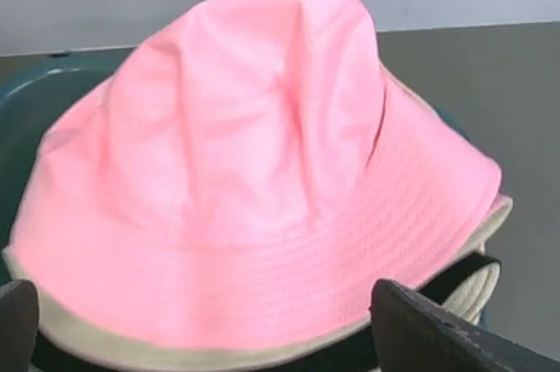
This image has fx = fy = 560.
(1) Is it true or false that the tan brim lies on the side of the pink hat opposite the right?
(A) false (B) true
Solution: B
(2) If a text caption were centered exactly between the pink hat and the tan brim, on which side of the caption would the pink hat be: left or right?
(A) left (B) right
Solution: B
